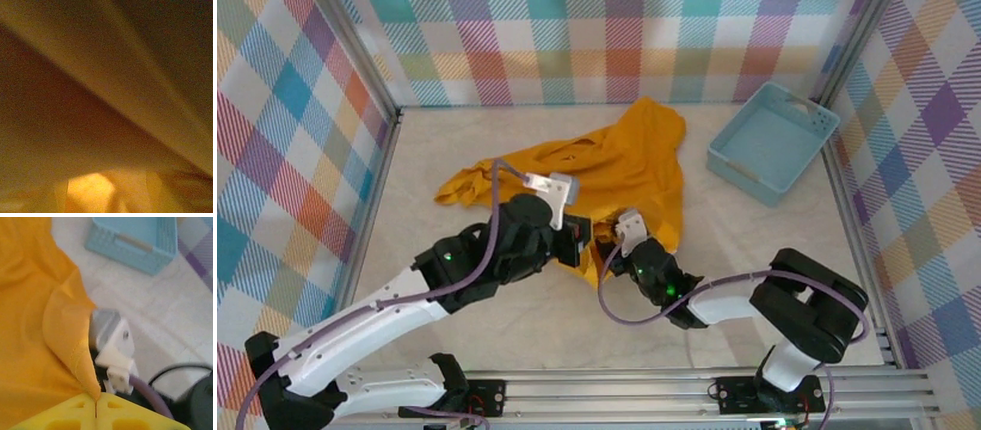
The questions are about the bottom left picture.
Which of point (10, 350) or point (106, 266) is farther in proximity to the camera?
point (106, 266)

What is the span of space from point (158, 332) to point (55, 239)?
31.1cm

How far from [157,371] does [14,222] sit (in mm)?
405

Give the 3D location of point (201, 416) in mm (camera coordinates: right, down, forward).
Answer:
(60, 58, 152)

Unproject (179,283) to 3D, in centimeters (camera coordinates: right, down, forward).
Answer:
(19.1, -10.5, 62.4)

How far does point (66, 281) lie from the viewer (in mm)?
442

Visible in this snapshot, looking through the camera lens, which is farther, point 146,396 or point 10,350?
point 10,350

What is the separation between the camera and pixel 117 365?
16.8cm

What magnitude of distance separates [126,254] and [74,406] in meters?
0.505

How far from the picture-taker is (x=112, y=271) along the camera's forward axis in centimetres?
54.8

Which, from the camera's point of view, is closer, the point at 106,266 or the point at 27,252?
the point at 27,252

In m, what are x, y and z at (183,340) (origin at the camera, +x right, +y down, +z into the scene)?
(0.168, 0.037, 0.528)

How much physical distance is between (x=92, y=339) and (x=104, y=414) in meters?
0.110

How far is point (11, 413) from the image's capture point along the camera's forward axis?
0.280 metres

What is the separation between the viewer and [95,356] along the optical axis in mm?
181

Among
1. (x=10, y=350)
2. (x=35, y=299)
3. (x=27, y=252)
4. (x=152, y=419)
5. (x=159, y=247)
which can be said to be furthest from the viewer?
(x=159, y=247)

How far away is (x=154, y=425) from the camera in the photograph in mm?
68

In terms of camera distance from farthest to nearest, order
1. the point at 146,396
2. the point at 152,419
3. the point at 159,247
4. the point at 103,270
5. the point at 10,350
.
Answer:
1. the point at 159,247
2. the point at 103,270
3. the point at 10,350
4. the point at 146,396
5. the point at 152,419

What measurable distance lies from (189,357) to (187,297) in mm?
172

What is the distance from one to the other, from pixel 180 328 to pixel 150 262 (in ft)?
0.546

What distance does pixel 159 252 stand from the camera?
1.695 ft

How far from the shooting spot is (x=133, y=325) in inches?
19.47

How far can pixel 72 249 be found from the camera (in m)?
0.533
